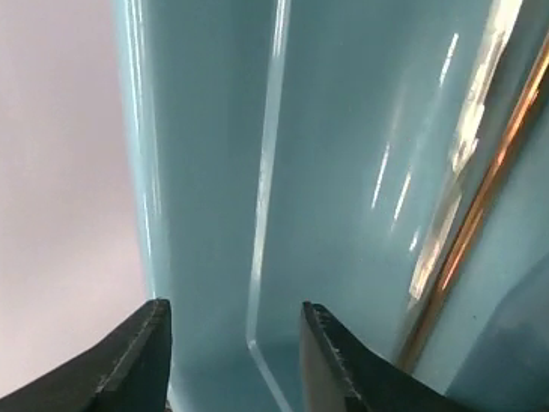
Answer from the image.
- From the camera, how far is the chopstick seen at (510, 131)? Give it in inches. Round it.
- 6 in.
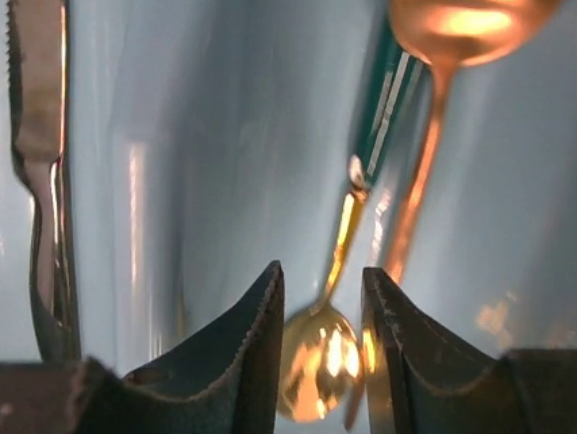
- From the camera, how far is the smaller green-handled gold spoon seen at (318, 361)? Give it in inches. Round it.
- 8 in.
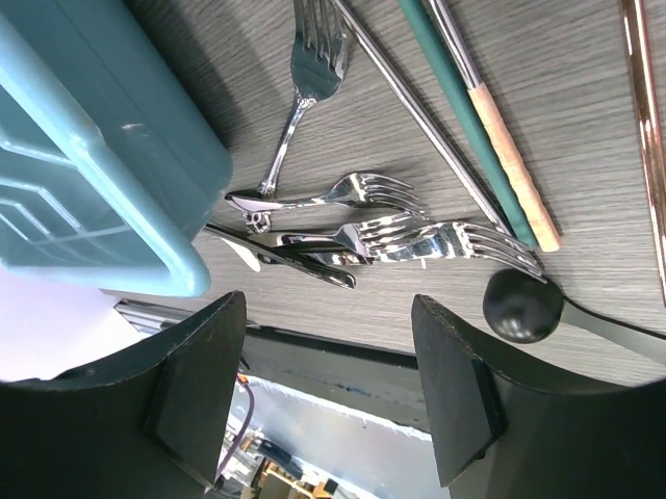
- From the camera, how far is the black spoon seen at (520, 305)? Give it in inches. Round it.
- 8 in.
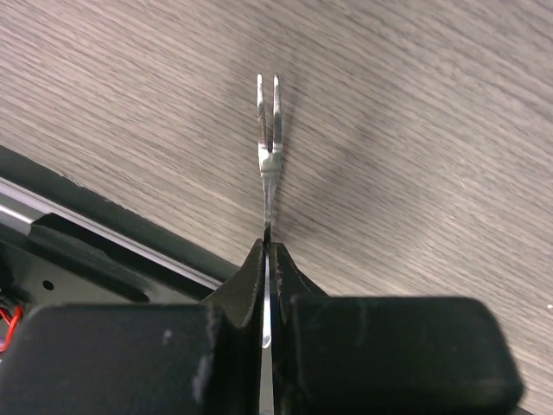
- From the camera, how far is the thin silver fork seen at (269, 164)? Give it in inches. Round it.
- 5 in.
